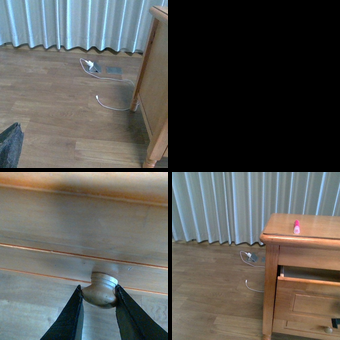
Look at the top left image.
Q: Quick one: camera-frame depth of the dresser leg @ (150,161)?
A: Somewhere near 0.632 m.
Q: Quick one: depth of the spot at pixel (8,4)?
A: Somewhere near 1.488 m.
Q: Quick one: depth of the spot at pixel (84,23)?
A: Somewhere near 1.605 m.
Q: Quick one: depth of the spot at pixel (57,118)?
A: Somewhere near 0.916 m.
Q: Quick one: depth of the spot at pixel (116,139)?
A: Somewhere near 0.811 m.
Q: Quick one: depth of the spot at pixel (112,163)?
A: Somewhere near 0.695 m.
